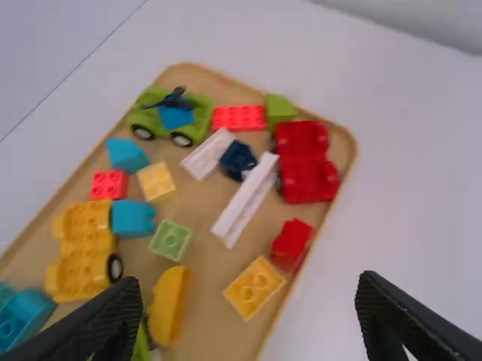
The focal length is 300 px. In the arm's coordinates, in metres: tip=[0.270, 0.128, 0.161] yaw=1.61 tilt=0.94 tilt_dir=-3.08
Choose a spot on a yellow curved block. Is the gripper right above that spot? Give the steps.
Yellow curved block: pixel (169, 303)
Going straight down, the gripper lands at: (257, 321)
Error right in the image ≈ -0.074 m
Error up in the image ≈ 0.013 m
Image right, in the arm's axes = (cos(yaw), sin(yaw)) = (cos(1.61), sin(1.61)) = (-0.039, 0.999)
Image up, in the arm's axes = (-sin(yaw), cos(yaw)) = (-0.999, -0.039)
Move = error right × image right + error up × image up = -0.074 × (-0.039, 0.999) + 0.013 × (-0.999, -0.039) = (-0.010, -0.074) m
Goal = tip + move = (0.270, 0.128) + (-0.010, -0.074) = (0.260, 0.054) m
Length of the move = √((-0.010)² + (-0.074)²) = 0.075 m
Lined up (within 0.02 m)? 0.075 ≥ 0.02, so no
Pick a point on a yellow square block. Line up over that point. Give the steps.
Yellow square block: pixel (255, 287)
Going straight down, the gripper lands at: (257, 321)
Error right in the image ≈ 0.000 m
Error up in the image ≈ 0.026 m
Image right, in the arm's axes = (cos(yaw), sin(yaw)) = (cos(1.61), sin(1.61)) = (-0.039, 0.999)
Image up, in the arm's axes = (-sin(yaw), cos(yaw)) = (-0.999, -0.039)
Move = error right × image right + error up × image up = 0.000 × (-0.039, 0.999) + 0.026 × (-0.999, -0.039) = (-0.026, -0.001) m
Goal = tip + move = (0.270, 0.128) + (-0.026, -0.001) = (0.244, 0.127) m
Length of the move = √((-0.026)² + (-0.001)²) = 0.026 m
Lined up before moving (within 0.02 m)? 0.026 ≥ 0.02, so no
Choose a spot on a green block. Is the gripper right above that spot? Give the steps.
Green block: pixel (172, 241)
Going straight down, the gripper lands at: (257, 321)
Error right in the image ≈ -0.081 m
Error up in the image ≈ 0.071 m
Image right, in the arm's axes = (cos(yaw), sin(yaw)) = (cos(1.61), sin(1.61)) = (-0.039, 0.999)
Image up, in the arm's axes = (-sin(yaw), cos(yaw)) = (-0.999, -0.039)
Move = error right × image right + error up × image up = -0.081 × (-0.039, 0.999) + 0.071 × (-0.999, -0.039) = (-0.068, -0.084) m
Goal = tip + move = (0.270, 0.128) + (-0.068, -0.084) = (0.202, 0.044) m
Length of the move = √((-0.068)² + (-0.084)²) = 0.108 m
Lined up (within 0.02 m)? 0.108 ≥ 0.02, so no
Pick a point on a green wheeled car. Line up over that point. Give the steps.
Green wheeled car: pixel (198, 129)
Going straight down, the gripper lands at: (257, 321)
Error right in the image ≈ -0.061 m
Error up in the image ≈ 0.198 m
Image right, in the arm's axes = (cos(yaw), sin(yaw)) = (cos(1.61), sin(1.61)) = (-0.039, 0.999)
Image up, in the arm's axes = (-sin(yaw), cos(yaw)) = (-0.999, -0.039)
Move = error right × image right + error up × image up = -0.061 × (-0.039, 0.999) + 0.198 × (-0.999, -0.039) = (-0.195, -0.069) m
Goal = tip + move = (0.270, 0.128) + (-0.195, -0.069) = (0.075, 0.059) m
Length of the move = √((-0.195)² + (-0.069)²) = 0.207 m
Lined up before moving (within 0.02 m)? 0.207 ≥ 0.02, so no
